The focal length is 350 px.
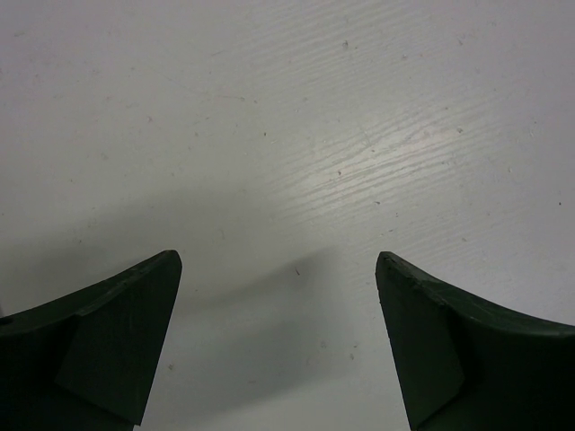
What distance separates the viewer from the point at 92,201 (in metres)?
0.188

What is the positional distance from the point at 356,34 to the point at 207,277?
0.161 m

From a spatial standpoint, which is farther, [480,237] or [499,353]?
[480,237]

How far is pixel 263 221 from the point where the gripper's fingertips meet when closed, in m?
0.049

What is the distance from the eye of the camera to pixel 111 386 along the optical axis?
0.094 metres

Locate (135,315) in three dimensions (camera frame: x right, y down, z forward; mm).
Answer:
(-48, 31, 108)

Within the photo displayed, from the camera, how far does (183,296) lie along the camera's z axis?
0.637 ft

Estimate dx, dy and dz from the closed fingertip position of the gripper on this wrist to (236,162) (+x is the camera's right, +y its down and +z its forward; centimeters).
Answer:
(-2.3, -4.6, 4.5)

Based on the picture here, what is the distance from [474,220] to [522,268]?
0.140 ft

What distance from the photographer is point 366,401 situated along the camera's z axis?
0.668 feet

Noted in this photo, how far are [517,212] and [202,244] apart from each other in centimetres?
18.6

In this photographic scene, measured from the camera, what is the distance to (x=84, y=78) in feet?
0.610

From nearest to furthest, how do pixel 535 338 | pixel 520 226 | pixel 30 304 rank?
pixel 535 338, pixel 30 304, pixel 520 226

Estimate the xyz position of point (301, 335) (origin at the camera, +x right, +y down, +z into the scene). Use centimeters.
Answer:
(0.7, 6.8, 19.9)

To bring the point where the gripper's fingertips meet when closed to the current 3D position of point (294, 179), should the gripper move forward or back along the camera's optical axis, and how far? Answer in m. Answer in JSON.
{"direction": "forward", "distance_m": 0.047}

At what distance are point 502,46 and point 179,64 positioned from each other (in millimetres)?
187

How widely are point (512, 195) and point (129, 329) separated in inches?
8.40

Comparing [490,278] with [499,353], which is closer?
[499,353]

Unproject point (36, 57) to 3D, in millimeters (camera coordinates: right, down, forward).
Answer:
(-134, -84, 184)

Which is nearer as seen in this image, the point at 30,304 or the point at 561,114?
the point at 30,304

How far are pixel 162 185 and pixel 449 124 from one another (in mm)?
167

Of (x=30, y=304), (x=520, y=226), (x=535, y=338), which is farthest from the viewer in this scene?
(x=520, y=226)

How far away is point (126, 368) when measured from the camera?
0.336 ft

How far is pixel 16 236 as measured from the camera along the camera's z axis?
18.6 cm

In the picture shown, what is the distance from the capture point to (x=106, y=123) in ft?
0.616

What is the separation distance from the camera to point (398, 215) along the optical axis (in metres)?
0.202

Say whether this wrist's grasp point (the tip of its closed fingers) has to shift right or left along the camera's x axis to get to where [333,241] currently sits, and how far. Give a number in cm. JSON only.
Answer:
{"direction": "right", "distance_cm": 3.1}
